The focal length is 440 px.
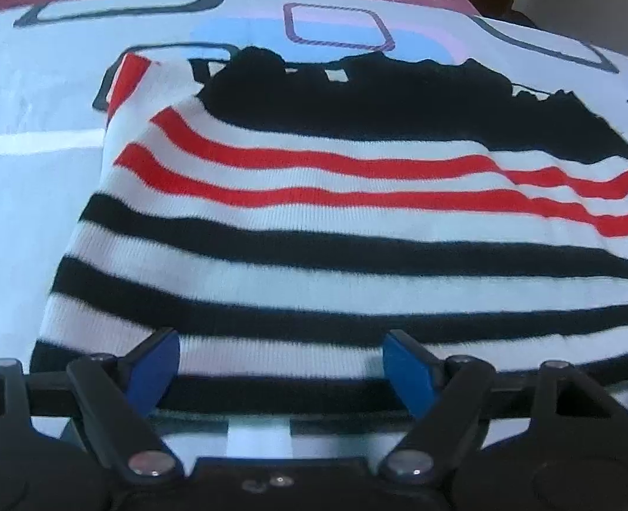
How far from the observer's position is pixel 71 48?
330mm

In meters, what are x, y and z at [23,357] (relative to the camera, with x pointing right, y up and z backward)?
(-0.123, -0.045, -0.153)

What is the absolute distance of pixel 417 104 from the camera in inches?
12.28

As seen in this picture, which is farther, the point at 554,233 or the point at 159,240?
the point at 554,233

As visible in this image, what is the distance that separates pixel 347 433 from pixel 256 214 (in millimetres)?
105

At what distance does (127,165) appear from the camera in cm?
19.2

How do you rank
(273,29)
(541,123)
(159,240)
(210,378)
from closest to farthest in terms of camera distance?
(210,378), (159,240), (541,123), (273,29)

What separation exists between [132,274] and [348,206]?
105mm

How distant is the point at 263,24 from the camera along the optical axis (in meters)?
0.387

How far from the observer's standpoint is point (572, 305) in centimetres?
19.4

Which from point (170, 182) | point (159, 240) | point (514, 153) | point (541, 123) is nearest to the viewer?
point (159, 240)

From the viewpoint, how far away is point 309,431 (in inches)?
6.19

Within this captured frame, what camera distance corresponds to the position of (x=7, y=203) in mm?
209

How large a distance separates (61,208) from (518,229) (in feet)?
0.805

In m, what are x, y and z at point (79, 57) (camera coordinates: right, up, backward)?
(-0.207, 0.174, -0.319)

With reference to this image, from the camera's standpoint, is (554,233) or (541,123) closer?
(554,233)

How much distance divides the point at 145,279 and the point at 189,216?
0.126 feet

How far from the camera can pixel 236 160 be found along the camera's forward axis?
233mm

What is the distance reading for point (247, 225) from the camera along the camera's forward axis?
196 mm

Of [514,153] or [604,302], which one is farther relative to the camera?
[514,153]

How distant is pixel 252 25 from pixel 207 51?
0.247 feet

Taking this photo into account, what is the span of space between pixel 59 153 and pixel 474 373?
264 millimetres

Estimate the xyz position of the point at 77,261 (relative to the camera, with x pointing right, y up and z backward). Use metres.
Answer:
(-0.093, -0.003, -0.156)
